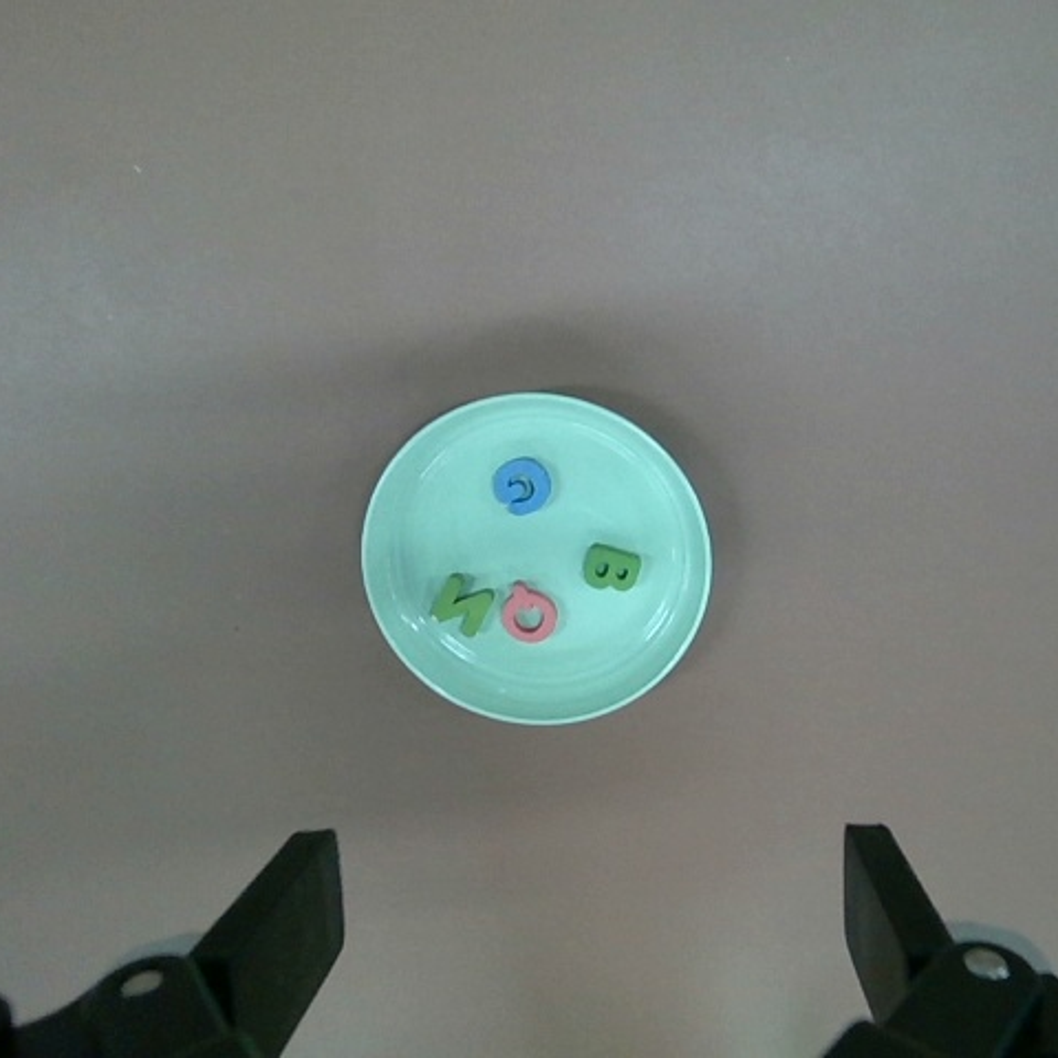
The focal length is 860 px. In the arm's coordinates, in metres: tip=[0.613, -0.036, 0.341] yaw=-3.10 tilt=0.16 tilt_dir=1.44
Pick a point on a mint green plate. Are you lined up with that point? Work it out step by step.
Mint green plate: pixel (439, 523)
Going straight down, the gripper lands at: (640, 475)
Offset right in the picture ≈ -0.117 m
Offset up in the picture ≈ -0.028 m
Picture right, in the arm's axes = (cos(yaw), sin(yaw)) = (cos(-3.10), sin(-3.10)) = (-0.999, -0.042)
Picture up, in the arm's axes = (-sin(yaw), cos(yaw)) = (0.042, -0.999)
Move = offset right × picture right + offset up × picture up = -0.117 × (-0.999, -0.042) + (-0.028) × (0.042, -0.999) = (0.116, 0.033) m
New position = tip + move = (0.613, -0.036) + (0.116, 0.033) = (0.729, -0.003) m
Length of the move = √(0.116² + 0.033²) = 0.121 m
Lined up (within 0.02 m)? 0.121 ≥ 0.02, so no
